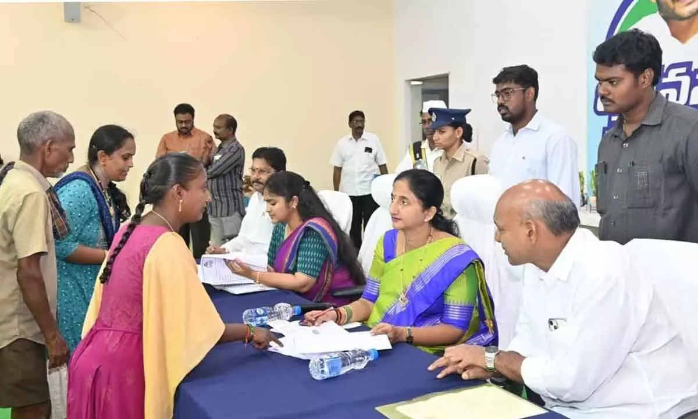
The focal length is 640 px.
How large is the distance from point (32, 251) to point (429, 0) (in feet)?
17.5

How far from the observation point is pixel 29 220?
2074 mm

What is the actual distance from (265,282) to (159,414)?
1.02 m

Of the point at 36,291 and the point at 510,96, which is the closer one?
the point at 36,291

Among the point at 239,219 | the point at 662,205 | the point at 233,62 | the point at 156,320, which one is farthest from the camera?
the point at 233,62

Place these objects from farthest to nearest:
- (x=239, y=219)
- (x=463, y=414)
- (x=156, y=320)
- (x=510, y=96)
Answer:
(x=239, y=219) > (x=510, y=96) > (x=156, y=320) > (x=463, y=414)

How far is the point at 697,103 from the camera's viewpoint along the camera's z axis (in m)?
3.65

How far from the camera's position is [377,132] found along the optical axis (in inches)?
288

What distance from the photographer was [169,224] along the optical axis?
1.76 m

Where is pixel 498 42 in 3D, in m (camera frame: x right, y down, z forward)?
(1.28, -1.42, 5.44)

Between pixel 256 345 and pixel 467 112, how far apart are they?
259 cm

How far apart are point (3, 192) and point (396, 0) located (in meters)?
5.87

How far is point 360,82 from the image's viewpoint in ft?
23.6

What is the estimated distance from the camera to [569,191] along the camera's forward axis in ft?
9.99

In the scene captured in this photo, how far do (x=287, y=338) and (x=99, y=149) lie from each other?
120 cm

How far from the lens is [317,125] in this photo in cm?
704

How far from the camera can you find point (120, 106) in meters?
6.25

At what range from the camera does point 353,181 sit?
668 centimetres

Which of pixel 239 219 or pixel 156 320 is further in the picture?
pixel 239 219

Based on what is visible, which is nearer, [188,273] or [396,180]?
[188,273]

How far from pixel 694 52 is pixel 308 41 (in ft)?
13.6

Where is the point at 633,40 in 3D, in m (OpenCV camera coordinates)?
(0.92, -0.55, 2.05)

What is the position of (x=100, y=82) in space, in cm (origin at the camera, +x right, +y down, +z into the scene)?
(-239, -122, 615)
